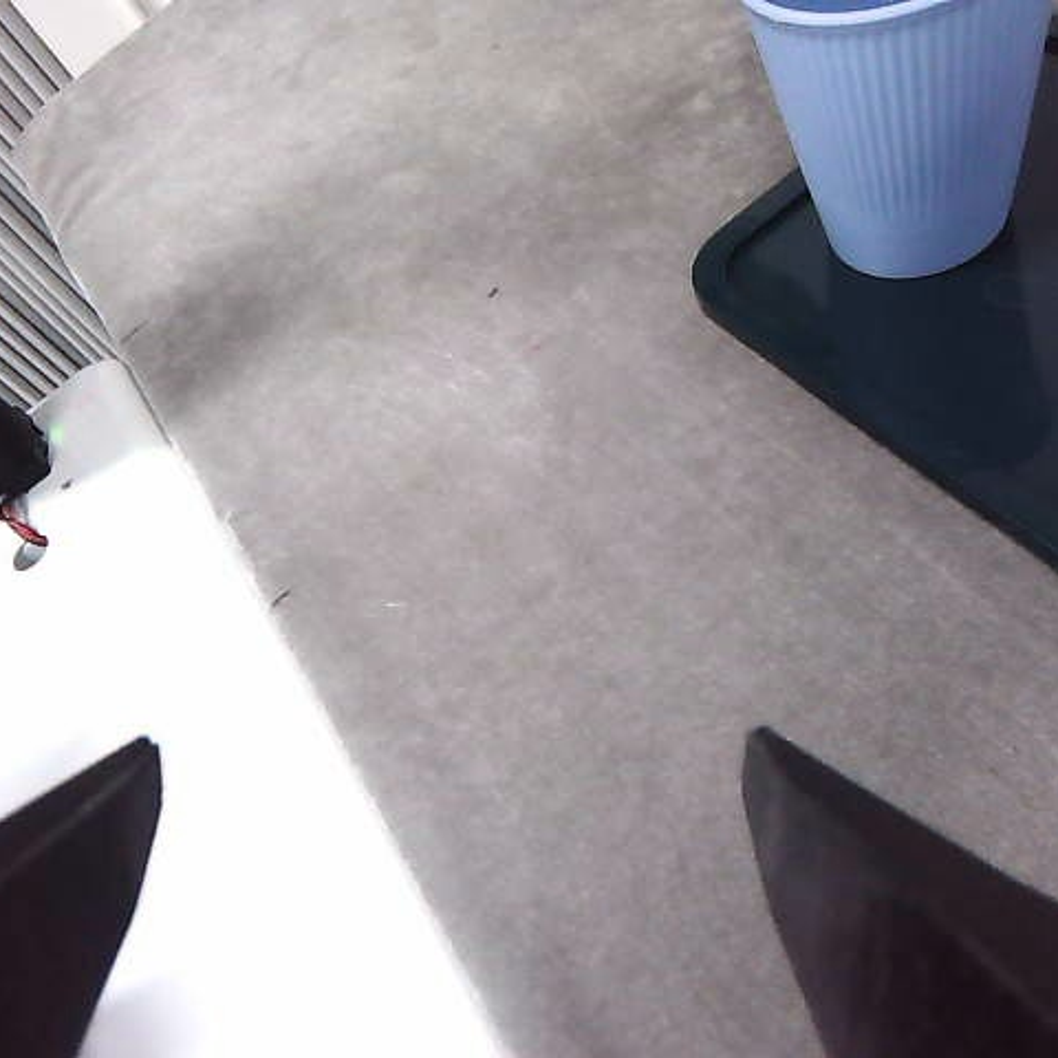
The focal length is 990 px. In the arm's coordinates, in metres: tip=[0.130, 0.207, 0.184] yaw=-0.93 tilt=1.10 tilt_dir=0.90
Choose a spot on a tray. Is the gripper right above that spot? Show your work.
Tray: pixel (990, 369)
Spot straight below the gripper: (759, 1036)
Offset right in the image ≈ 0.104 m
Offset up in the image ≈ 0.173 m
Image right, in the arm's axes = (cos(yaw), sin(yaw)) = (cos(-0.93), sin(-0.93)) = (0.598, -0.802)
Image up, in the arm's axes = (-sin(yaw), cos(yaw)) = (0.802, 0.598)
Move = offset right * image right + offset up * image up = 0.104 * (0.598, -0.802) + 0.173 * (0.802, 0.598) = (0.201, 0.020) m
New position = tip + move = (0.130, 0.207) + (0.201, 0.020) = (0.331, 0.227) m
Length of the move = sqrt(0.201^2 + 0.020^2) = 0.202 m
Lined up (within 0.02 m)? 0.202 >= 0.02, so no
